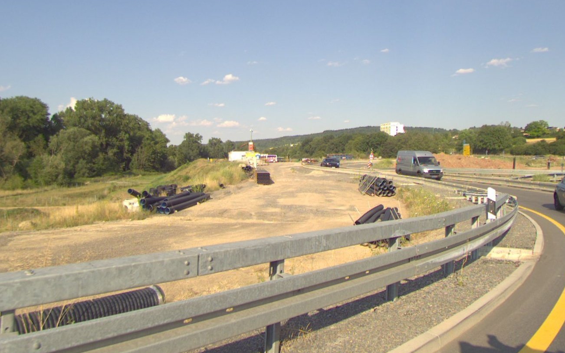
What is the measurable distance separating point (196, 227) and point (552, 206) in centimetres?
1466

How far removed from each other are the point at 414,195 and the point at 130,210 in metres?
15.4

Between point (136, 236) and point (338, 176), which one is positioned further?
point (338, 176)

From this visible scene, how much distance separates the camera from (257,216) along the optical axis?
2116 centimetres

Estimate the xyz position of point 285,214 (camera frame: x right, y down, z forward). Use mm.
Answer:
(124, 1811, 21716)

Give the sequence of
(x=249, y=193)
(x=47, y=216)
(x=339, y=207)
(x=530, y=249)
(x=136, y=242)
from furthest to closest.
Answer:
(x=249, y=193) > (x=339, y=207) > (x=47, y=216) > (x=136, y=242) > (x=530, y=249)

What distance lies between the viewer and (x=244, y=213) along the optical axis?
21.9 m

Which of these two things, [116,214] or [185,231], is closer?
[185,231]

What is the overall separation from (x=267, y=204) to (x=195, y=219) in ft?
18.5

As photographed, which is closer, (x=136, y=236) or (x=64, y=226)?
(x=136, y=236)

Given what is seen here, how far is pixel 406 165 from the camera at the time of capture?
4193 cm

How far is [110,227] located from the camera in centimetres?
1707

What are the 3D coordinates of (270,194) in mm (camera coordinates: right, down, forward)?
(-857, 1178, 30222)

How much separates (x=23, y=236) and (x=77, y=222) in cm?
482

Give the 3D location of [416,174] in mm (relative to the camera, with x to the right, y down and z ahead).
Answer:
(11021, -143, 36525)

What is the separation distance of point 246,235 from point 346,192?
1744 centimetres

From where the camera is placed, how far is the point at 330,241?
1392cm

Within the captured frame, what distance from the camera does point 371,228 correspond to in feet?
43.7

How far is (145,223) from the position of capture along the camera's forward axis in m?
19.0

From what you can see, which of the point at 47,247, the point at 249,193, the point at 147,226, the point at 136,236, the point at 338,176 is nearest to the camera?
the point at 47,247

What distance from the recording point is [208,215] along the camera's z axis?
21.5m

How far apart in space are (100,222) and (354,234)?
11.9 meters

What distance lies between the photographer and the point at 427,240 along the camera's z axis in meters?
10.2
